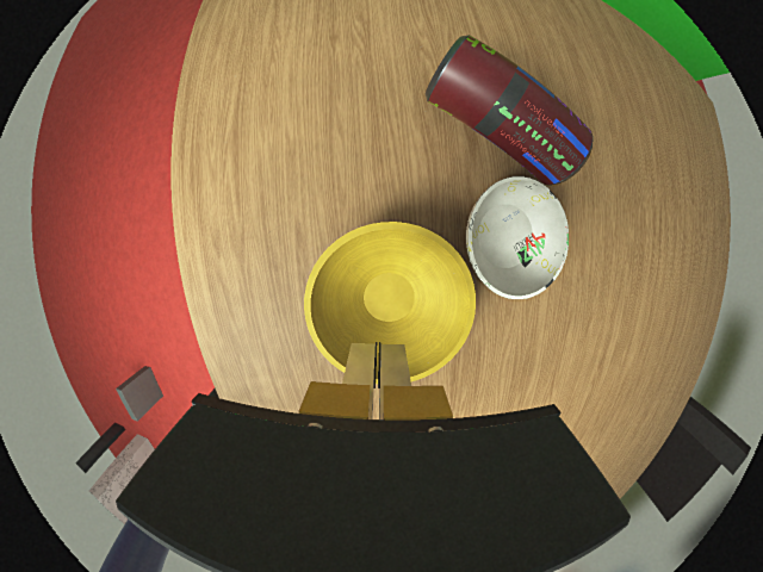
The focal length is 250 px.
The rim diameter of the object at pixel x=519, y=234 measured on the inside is 0.088 metres.
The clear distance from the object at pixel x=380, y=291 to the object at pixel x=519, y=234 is 0.005 metres.
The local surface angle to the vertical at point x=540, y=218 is 40°.
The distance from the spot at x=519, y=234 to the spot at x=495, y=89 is 0.120 metres.
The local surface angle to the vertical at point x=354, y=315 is 53°.
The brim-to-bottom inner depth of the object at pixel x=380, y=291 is 0.034 metres.
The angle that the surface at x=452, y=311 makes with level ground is 46°.
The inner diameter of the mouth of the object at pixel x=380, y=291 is 0.114 metres.
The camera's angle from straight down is 14°.
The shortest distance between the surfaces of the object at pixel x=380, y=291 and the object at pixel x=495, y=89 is 0.086 metres.
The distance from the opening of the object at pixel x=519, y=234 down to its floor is 0.029 metres.
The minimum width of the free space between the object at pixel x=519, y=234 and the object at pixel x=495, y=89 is 0.005 metres.
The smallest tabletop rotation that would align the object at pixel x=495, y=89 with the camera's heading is 58°.
